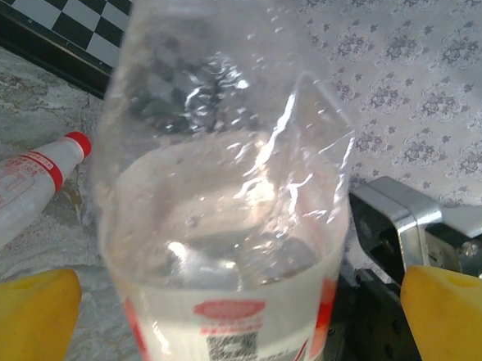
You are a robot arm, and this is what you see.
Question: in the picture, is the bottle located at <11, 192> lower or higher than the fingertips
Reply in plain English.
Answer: The bottle located at <11, 192> is higher in the picture.

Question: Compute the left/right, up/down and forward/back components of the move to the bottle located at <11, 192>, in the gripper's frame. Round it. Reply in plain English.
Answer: The hand-frame displacement from the fingertips to the bottle located at <11, 192> is 17 centimeters left, 5 centimeters down and 13 centimeters forward.

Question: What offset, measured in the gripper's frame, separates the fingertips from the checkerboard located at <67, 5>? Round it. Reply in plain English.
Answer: The hand-frame displacement from the fingertips to the checkerboard located at <67, 5> is 21 centimeters left, 8 centimeters up and 36 centimeters forward.

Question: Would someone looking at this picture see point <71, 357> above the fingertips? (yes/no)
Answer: No.

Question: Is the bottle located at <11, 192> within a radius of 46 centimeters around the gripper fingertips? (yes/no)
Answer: yes

